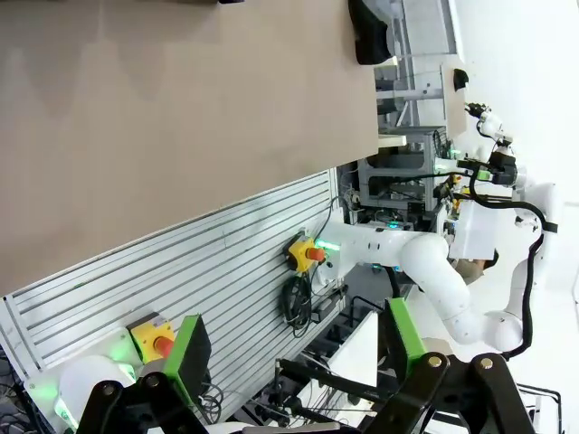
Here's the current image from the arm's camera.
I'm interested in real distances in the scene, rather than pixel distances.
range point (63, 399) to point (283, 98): 0.72m.
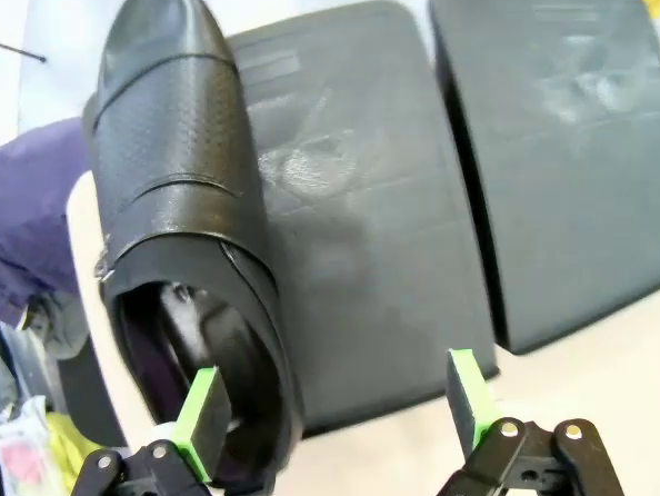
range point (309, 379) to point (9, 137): 1.87m.
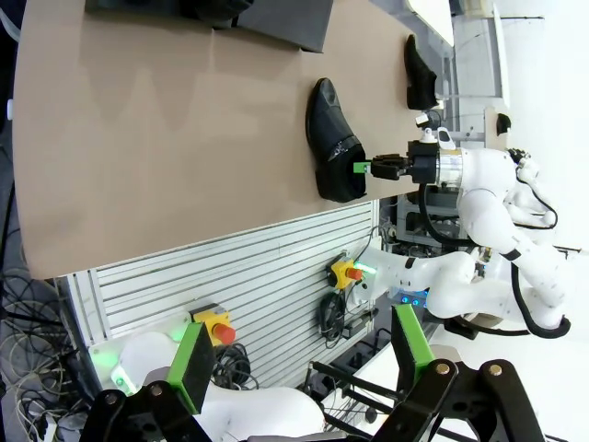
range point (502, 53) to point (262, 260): 3.89m.
